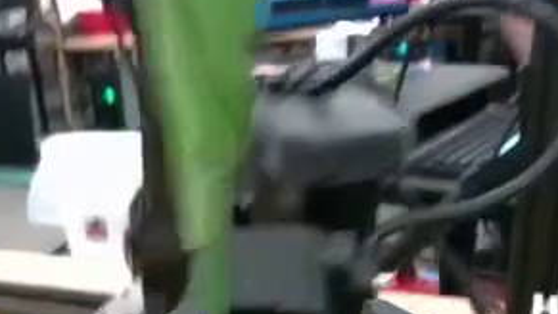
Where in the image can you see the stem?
(209, 169)

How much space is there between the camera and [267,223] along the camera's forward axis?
24.7 centimetres

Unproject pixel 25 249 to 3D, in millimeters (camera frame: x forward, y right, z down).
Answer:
(2997, -1273, 464)

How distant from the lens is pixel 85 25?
442.0 centimetres

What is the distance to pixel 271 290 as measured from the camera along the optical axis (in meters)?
0.190

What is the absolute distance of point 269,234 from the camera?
20.3cm

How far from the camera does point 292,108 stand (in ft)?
0.825

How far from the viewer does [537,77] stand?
1.677 feet

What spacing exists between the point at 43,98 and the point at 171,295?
4193 millimetres

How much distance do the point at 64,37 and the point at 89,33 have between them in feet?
0.579

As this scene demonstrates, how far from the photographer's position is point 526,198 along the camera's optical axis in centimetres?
53.6

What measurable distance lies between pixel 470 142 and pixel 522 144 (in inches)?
22.07

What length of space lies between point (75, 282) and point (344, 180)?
0.646 metres

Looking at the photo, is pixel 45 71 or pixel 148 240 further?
pixel 45 71

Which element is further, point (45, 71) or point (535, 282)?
point (45, 71)

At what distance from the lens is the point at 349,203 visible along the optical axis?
24.5cm

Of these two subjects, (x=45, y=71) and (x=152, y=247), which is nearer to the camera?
(x=152, y=247)

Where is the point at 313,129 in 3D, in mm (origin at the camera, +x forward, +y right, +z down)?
(236, 12, -10)
